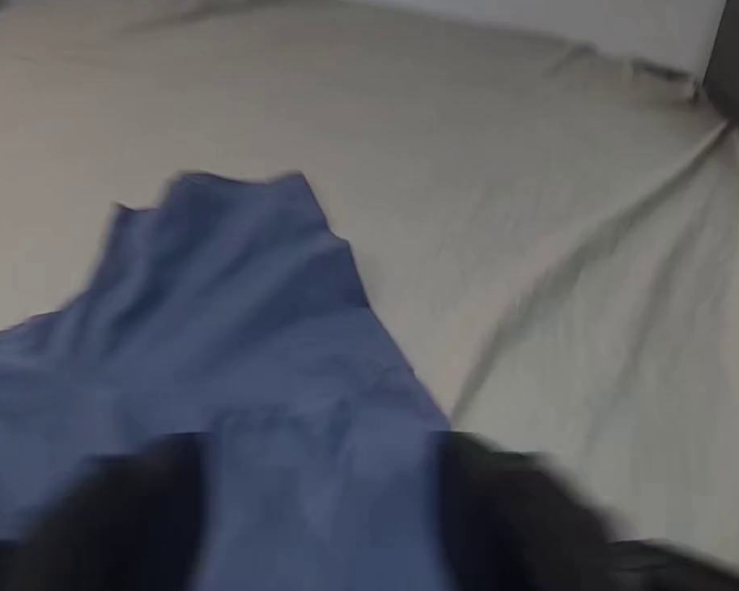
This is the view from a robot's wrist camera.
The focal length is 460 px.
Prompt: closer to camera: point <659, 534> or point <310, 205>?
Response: point <659, 534>

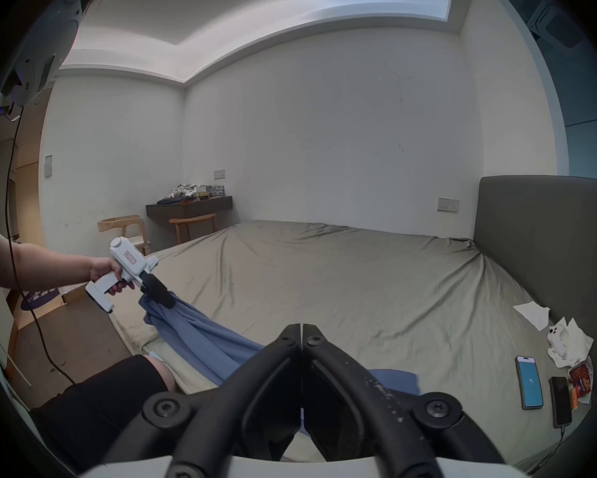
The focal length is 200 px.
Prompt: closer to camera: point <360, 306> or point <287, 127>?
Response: point <360, 306>

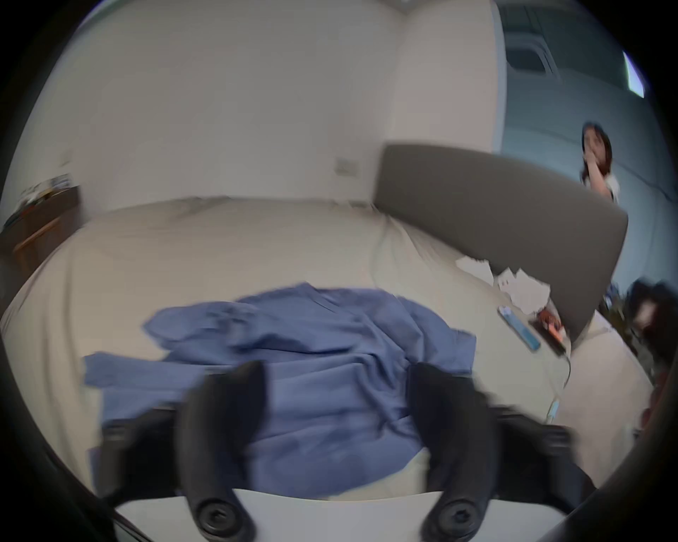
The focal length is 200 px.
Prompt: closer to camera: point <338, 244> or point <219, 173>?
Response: point <338, 244>

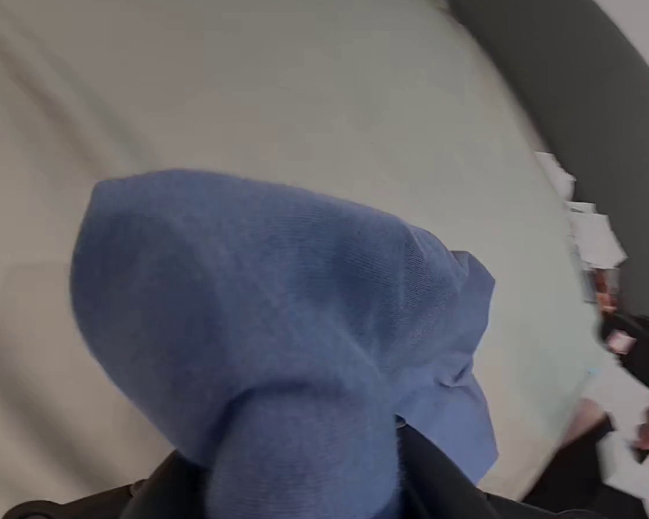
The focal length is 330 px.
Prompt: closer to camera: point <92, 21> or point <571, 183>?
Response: point <92, 21>

